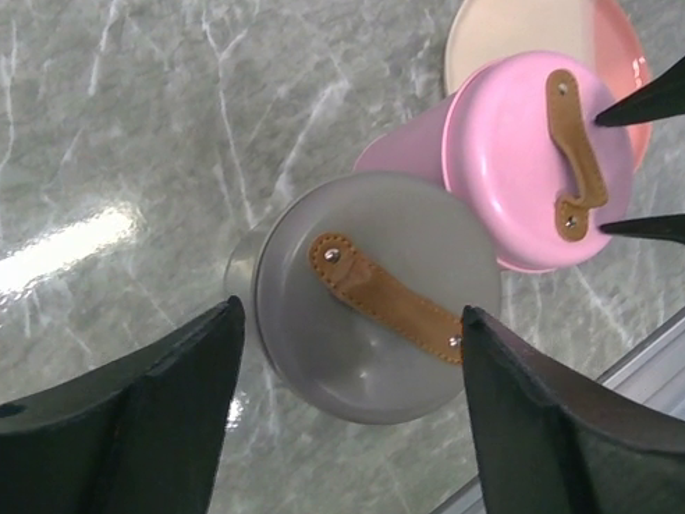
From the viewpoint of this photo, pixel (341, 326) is 8.3 inches away.
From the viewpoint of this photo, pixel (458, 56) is 16.3 inches away.
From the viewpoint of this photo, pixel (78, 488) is 2.8 inches away.
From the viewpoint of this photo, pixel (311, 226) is 8.3 inches away.
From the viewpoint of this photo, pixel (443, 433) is 16.1 inches away.
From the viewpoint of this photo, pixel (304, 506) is 14.7 inches away.
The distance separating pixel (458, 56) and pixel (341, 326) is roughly 11.3 inches.
